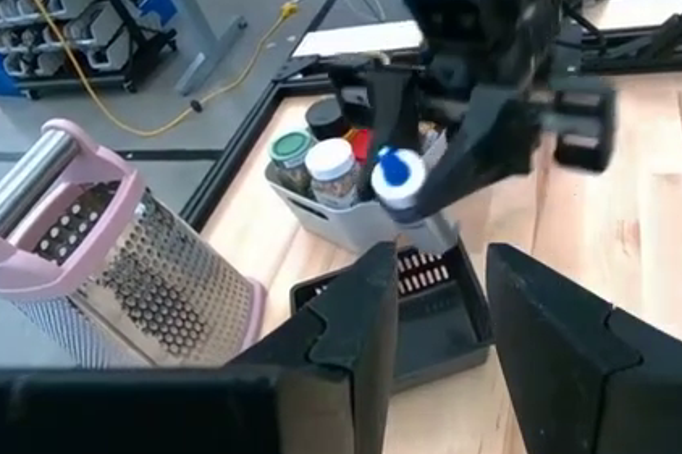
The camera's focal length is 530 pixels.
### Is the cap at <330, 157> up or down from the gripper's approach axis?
Down

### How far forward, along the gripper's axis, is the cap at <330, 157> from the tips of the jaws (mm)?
Approx. 362 mm

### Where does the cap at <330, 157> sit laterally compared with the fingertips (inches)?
Left by 2.8 in

